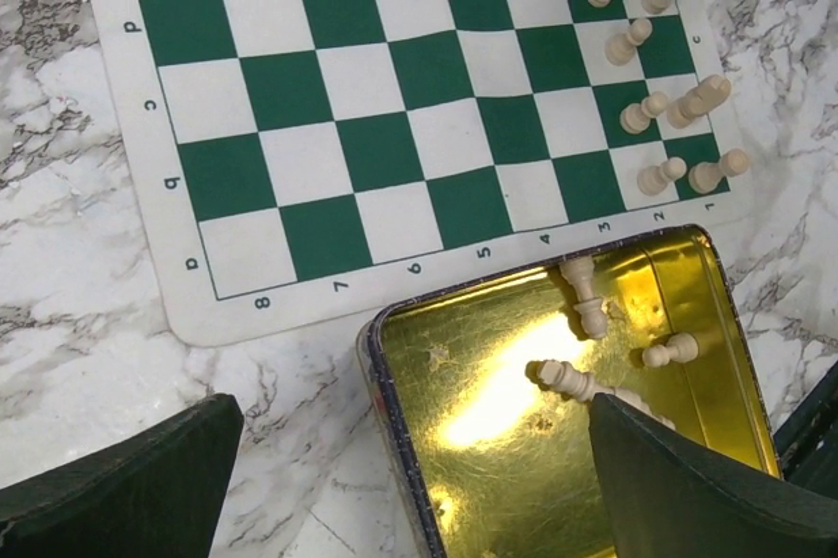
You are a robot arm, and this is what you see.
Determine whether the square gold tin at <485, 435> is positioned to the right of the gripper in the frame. Yes
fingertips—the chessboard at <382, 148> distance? 7.2 in
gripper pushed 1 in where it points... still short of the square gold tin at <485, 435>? Yes
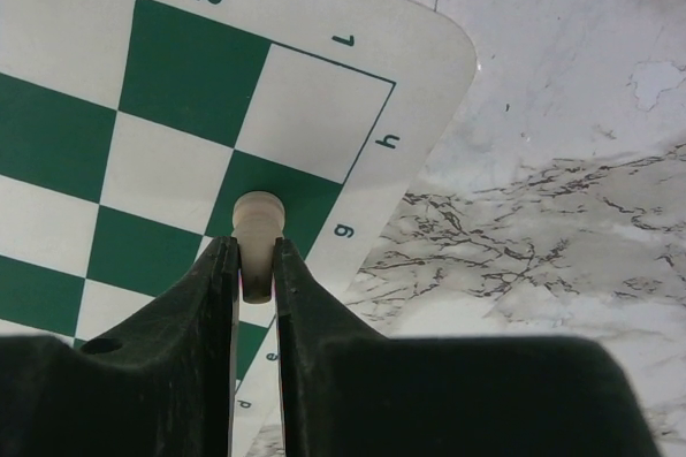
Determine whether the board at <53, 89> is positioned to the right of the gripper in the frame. No
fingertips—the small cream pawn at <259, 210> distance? 0.6 in
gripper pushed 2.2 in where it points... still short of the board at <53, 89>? No
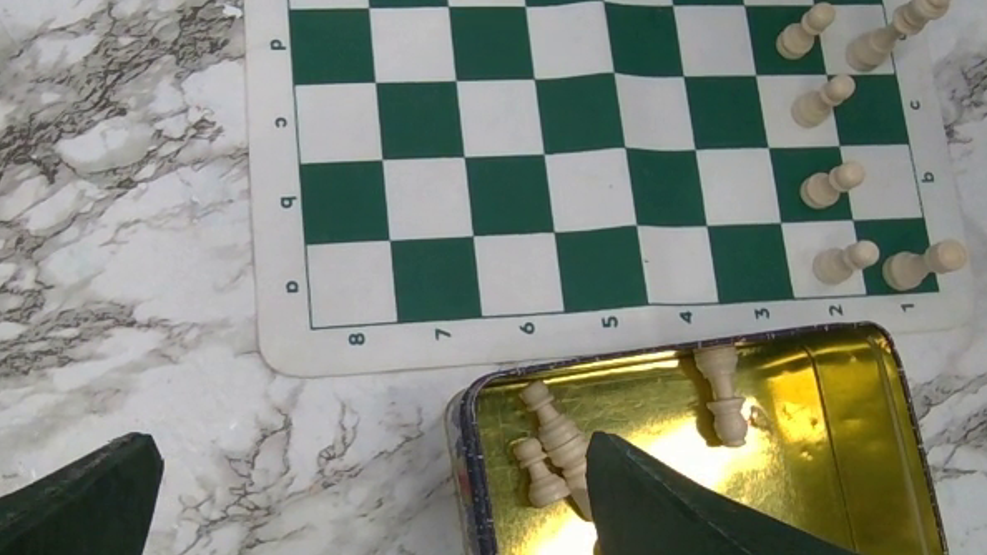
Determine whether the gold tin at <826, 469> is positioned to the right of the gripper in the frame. Yes
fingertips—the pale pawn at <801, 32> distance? 12.7 in
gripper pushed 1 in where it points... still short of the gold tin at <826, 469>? Yes
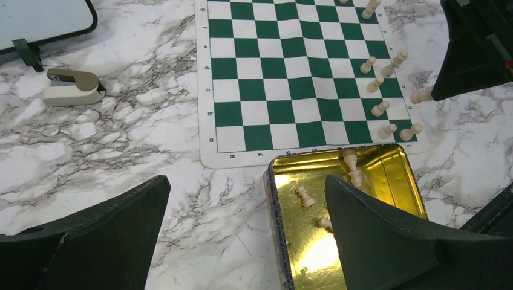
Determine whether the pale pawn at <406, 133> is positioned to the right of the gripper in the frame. Yes
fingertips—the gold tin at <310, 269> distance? 8.3 in
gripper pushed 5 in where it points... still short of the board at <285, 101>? Yes
